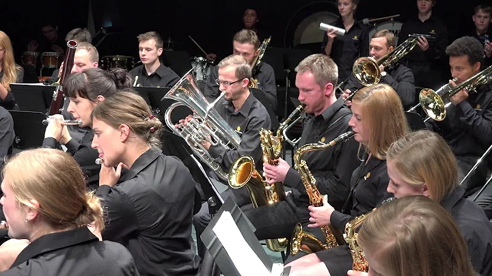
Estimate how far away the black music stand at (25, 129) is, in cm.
447.3
